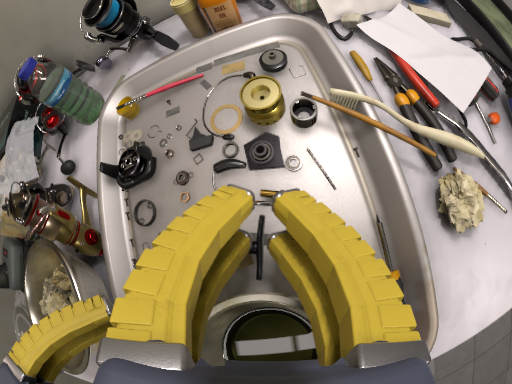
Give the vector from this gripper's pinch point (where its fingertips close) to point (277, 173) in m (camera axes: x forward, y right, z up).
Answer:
(0.080, 0.018, 0.036)

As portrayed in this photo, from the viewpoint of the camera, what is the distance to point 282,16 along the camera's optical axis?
9.33 inches

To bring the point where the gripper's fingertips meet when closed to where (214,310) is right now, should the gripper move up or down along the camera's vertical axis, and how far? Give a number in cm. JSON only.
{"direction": "down", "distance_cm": 7.5}

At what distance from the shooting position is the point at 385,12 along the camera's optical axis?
238 mm

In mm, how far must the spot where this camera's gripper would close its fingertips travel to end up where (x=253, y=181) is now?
88

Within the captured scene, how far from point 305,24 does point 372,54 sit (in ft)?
0.298

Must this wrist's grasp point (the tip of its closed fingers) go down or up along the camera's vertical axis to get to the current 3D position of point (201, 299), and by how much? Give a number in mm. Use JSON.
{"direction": "down", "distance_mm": 32}

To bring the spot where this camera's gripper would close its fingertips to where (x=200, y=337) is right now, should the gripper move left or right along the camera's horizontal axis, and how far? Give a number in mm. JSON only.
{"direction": "left", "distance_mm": 27}

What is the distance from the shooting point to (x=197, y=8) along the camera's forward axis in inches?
9.70

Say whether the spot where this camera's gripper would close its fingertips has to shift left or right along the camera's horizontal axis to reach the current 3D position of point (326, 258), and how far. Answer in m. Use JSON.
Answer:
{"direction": "right", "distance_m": 0.025}

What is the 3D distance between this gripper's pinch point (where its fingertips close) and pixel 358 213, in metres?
0.107

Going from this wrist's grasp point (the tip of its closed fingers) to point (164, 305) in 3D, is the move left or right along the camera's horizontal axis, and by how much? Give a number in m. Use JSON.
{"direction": "left", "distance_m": 0.031}

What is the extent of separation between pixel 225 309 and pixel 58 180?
37.7 cm

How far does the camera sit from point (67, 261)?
18.9cm

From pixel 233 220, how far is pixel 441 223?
0.210 meters

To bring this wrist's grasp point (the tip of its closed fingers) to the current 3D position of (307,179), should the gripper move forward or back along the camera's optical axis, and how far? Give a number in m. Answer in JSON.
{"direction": "forward", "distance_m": 0.072}

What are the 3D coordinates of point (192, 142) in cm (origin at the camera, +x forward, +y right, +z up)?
(24.5, -6.9, 5.4)

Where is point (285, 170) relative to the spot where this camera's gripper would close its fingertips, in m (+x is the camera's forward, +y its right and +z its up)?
(0.079, 0.025, 0.039)

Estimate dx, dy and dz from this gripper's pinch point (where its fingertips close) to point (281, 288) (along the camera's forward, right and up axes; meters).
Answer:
(0.058, 0.020, -0.071)

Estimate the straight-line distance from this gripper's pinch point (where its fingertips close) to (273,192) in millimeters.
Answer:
72
